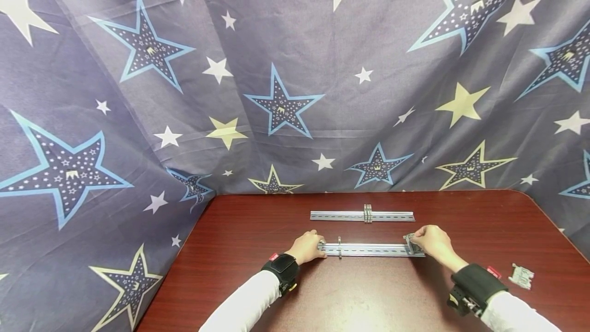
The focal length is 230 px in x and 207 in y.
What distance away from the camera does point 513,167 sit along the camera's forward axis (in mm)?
611

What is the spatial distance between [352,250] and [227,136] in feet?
1.57

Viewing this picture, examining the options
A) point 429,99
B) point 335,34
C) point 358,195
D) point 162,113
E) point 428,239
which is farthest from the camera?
point 358,195

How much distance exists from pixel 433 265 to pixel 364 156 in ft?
1.09

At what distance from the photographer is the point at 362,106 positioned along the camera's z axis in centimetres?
48.5

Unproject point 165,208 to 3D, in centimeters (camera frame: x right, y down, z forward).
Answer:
(-35.7, 12.2, 57.7)

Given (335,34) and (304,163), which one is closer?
(335,34)

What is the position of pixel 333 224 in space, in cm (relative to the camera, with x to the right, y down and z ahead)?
(8.2, 19.0, 65.7)

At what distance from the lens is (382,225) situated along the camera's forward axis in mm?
638

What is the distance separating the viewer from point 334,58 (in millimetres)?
436

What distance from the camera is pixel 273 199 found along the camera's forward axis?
0.78m

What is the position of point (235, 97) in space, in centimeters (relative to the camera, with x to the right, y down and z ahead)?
(-17.1, -19.0, 55.6)

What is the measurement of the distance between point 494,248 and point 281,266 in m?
0.51

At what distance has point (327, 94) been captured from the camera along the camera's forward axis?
47.9 cm

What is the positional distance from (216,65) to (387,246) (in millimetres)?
633

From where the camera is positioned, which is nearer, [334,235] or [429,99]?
[429,99]

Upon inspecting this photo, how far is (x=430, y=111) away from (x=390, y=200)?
0.32 m

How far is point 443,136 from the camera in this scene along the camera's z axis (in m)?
0.56

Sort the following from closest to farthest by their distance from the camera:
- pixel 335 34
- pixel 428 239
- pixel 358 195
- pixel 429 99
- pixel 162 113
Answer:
pixel 335 34 < pixel 428 239 < pixel 429 99 < pixel 162 113 < pixel 358 195

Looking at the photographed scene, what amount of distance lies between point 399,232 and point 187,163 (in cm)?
63.5

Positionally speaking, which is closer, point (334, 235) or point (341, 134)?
point (341, 134)

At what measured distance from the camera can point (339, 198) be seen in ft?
2.45

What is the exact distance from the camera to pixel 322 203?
739 mm
